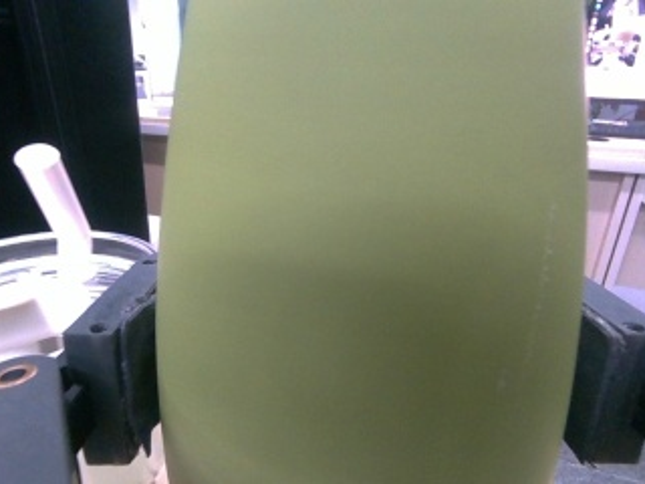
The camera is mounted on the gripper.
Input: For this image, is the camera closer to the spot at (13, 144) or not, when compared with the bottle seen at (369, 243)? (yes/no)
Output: no
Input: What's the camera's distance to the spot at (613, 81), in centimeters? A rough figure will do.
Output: 151 cm
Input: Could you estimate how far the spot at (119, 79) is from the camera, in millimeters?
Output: 1279 mm
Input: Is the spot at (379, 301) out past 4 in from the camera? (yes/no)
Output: no
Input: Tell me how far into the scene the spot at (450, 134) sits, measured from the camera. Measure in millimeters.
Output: 53 mm
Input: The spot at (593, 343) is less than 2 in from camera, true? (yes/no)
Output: no
